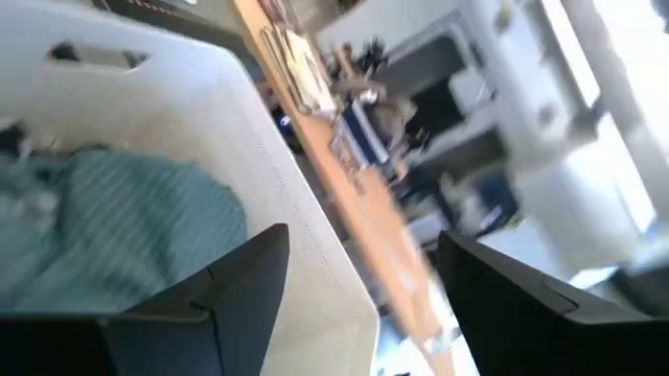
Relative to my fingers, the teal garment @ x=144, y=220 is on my left.
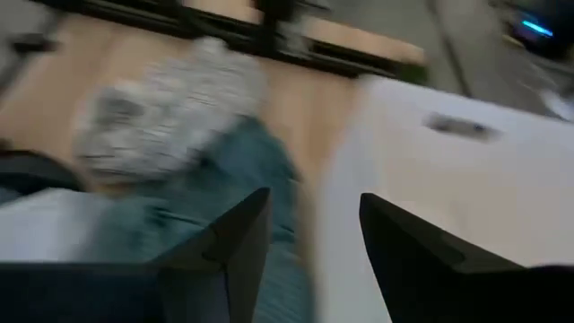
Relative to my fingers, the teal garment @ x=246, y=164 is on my left.
